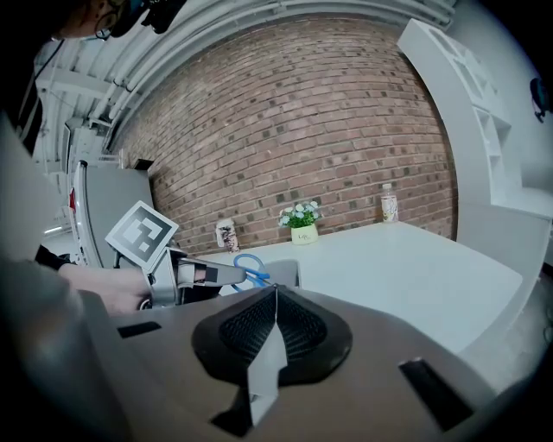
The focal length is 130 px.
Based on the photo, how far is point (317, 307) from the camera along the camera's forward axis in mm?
70

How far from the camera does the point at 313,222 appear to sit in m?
0.561

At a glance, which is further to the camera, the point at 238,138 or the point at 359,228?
the point at 238,138

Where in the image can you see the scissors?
[250,268]

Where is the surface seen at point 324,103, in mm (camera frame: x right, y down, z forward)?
(245, -612, 517)

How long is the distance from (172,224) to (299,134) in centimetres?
67.1

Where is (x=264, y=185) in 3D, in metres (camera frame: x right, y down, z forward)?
(-0.064, -0.189, 0.667)

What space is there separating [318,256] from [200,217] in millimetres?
753

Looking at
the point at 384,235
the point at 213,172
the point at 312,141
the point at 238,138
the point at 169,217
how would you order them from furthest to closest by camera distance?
1. the point at 169,217
2. the point at 213,172
3. the point at 238,138
4. the point at 312,141
5. the point at 384,235

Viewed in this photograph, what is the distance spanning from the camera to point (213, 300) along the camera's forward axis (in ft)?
0.245

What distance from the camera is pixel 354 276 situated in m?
0.275

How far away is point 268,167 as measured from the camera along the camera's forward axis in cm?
64.3

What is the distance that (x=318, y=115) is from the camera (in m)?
0.539

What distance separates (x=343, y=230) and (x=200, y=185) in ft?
2.844

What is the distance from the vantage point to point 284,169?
63.1cm

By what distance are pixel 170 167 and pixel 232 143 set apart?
546mm

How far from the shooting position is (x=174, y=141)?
72.3 centimetres

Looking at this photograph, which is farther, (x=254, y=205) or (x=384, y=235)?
(x=254, y=205)
